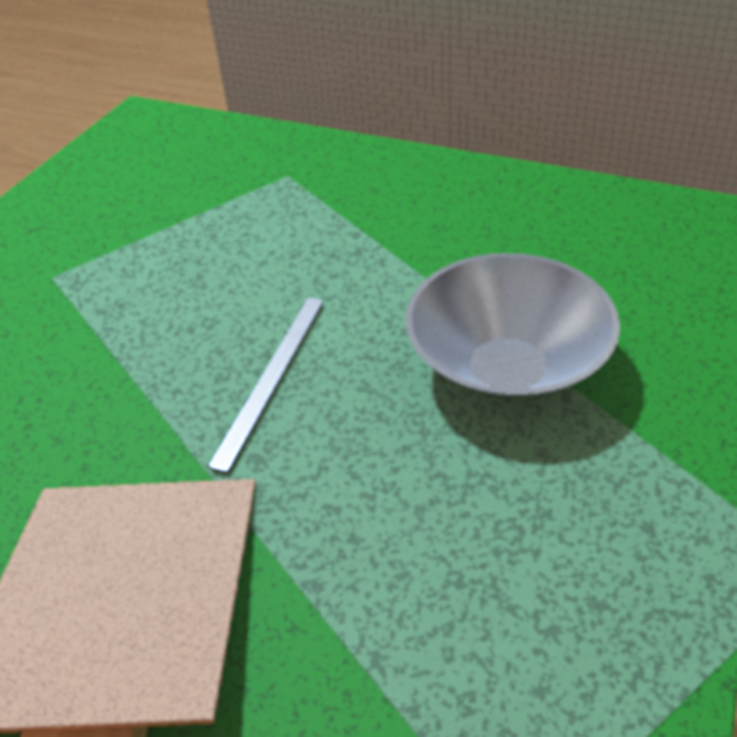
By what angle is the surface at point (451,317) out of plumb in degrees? 44
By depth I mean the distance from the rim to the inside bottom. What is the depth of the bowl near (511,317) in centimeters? 4.8
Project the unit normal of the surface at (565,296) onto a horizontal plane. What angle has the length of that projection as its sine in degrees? 48
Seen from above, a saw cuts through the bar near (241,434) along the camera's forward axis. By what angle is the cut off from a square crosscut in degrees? 71
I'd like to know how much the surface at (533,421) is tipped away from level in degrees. 0
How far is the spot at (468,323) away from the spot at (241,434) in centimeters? 19.9
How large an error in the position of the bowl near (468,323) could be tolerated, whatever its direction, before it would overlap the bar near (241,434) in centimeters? 9.9
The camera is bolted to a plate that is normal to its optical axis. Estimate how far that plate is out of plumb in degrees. 45
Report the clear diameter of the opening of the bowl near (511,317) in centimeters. 14.8
